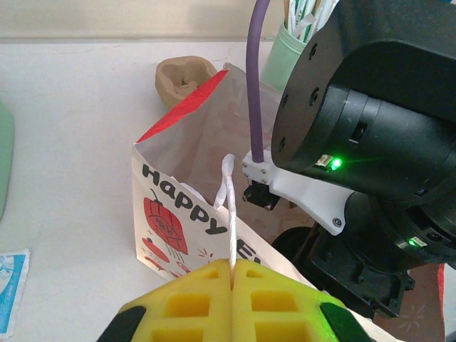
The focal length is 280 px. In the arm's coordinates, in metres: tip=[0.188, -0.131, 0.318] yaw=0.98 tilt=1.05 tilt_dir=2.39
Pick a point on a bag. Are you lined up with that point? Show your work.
Bag: pixel (178, 206)
Going straight down, the gripper lands at: (172, 331)
Offset right in the picture: about -0.017 m, ignoring height (the point only appears right of the landing spot because of the viewpoint)
Offset up in the picture: about 0.056 m
Picture right, in the arm's axes = (cos(yaw), sin(yaw)) = (cos(0.98), sin(0.98)) = (0.557, 0.830)
Picture up, in the arm's axes = (-sin(yaw), cos(yaw)) = (-0.830, 0.557)
Move = offset right * picture right + offset up * picture up = -0.017 * (0.557, 0.830) + 0.056 * (-0.830, 0.557) = (-0.056, 0.017) m
Target = tip + move = (0.188, -0.131) + (-0.056, 0.017) = (0.132, -0.114) m
Distance to move = sqrt((-0.056)^2 + 0.017^2) = 0.059 m
Lined up (within 0.02 m)? 0.059 >= 0.02, so no
